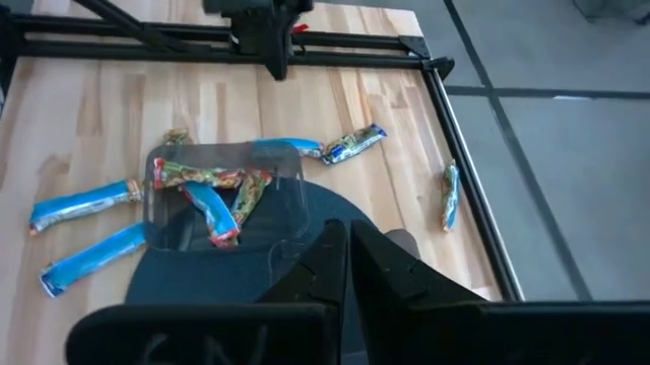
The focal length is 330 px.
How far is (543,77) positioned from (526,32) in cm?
43.7

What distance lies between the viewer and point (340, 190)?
542 mm

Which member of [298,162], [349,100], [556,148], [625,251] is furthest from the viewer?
[556,148]

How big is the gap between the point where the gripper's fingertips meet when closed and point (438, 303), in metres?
0.052

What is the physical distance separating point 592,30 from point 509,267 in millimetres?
3099

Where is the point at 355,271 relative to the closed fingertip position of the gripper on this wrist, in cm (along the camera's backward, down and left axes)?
(1.6, 0.7, 0.1)

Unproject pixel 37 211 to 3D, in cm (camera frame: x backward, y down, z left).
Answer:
(-41.4, 3.9, 36.1)

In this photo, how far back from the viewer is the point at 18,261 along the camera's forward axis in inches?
15.88

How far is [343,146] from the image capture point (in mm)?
560

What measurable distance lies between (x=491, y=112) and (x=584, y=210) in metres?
0.728

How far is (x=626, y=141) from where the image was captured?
6.883 ft

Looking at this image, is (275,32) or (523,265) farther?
(523,265)

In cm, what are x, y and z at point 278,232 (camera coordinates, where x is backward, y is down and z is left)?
(-48.6, 7.7, 6.5)

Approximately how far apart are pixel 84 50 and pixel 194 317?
0.672 meters

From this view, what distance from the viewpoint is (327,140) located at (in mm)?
579

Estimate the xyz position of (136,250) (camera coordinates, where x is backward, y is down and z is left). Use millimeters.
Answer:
(-436, 93, 247)

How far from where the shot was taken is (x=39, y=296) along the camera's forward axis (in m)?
0.393

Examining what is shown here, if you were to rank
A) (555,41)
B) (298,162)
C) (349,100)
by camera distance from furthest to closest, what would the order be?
(555,41) → (349,100) → (298,162)

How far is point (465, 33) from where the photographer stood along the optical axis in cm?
224.2

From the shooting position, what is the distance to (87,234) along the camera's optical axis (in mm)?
433

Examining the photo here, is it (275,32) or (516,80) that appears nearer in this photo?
(275,32)

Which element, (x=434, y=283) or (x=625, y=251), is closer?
(x=434, y=283)

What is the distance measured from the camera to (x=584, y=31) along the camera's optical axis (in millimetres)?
2590

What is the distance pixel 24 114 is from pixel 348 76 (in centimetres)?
53.1

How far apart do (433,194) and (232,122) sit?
0.365 m

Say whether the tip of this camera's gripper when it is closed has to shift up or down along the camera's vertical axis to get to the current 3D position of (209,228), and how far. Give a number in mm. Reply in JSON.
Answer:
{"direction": "down", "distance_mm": 44}

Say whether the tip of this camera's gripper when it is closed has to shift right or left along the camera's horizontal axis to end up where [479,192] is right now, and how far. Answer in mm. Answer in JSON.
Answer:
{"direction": "right", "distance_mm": 267}
